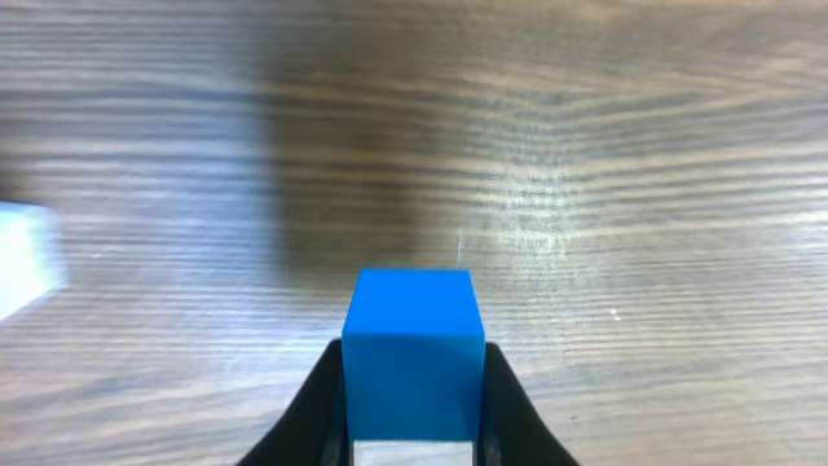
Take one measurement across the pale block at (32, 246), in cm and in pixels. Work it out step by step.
Actual size ≈ 2.7 cm
Edges: (32, 205), (32, 300)
Size in the image = 300 − 205 = 95 px
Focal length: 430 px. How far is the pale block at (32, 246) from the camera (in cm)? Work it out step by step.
Distance from the camera = focal length × actual size ÷ size in the image = 430 × 2.7 ÷ 95 = 12.2 cm
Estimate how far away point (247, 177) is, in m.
0.116
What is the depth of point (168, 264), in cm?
12.5
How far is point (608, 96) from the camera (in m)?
0.113
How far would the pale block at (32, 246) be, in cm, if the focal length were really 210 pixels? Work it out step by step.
Distance from the camera = focal length × actual size ÷ size in the image = 210 × 2.7 ÷ 95 = 6.0 cm
